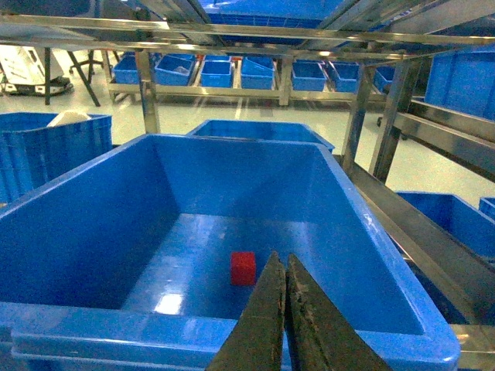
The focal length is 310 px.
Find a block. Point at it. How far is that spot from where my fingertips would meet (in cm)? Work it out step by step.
Where the fingertips would meet: pixel (282, 261), depth ≈ 10.1 cm
Block: pixel (244, 267), depth ≈ 44.8 cm
Ahead = object depth − fingertip depth = 44.8 − 10.1 = 34.7 cm
Right of the fingertips ≈ -2.5 cm
Down from the fingertips ≈ 8.7 cm
Total distance = √(ahead² + right² + down²) = √(34.7² + (-2.5)² + 8.7²) = 35.9 cm
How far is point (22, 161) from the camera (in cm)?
64.9
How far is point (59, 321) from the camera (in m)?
0.166
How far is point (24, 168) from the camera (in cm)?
65.5
